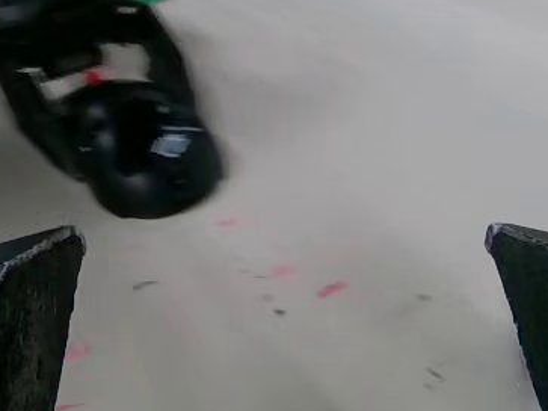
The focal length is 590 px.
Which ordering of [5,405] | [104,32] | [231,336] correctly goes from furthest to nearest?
1. [104,32]
2. [231,336]
3. [5,405]

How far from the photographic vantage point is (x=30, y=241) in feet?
0.28

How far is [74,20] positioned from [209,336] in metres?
0.17

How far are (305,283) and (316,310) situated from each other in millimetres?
13

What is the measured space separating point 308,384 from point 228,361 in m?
0.03

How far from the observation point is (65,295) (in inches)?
3.69

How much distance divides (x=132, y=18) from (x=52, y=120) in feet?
0.23

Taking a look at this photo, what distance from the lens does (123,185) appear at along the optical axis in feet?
0.77

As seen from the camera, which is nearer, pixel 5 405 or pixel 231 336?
pixel 5 405

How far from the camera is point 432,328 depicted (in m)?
0.19

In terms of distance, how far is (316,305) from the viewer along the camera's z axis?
7.77 inches

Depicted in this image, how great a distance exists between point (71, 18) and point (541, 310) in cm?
24.2

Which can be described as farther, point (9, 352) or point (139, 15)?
point (139, 15)

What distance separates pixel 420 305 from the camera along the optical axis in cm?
19.8

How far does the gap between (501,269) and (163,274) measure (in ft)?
0.43

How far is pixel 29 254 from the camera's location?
78 millimetres

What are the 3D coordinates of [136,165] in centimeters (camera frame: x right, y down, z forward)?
(-5.7, -1.6, 24.0)

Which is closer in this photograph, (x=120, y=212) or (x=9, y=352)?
(x=9, y=352)

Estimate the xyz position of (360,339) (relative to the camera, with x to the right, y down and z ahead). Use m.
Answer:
(0.026, 0.042, 0.186)

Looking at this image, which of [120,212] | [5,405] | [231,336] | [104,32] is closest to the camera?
[5,405]

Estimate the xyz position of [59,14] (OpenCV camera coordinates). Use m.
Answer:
(-0.097, -0.087, 0.260)

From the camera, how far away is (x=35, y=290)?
0.08 metres

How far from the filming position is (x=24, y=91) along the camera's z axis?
24.8 cm
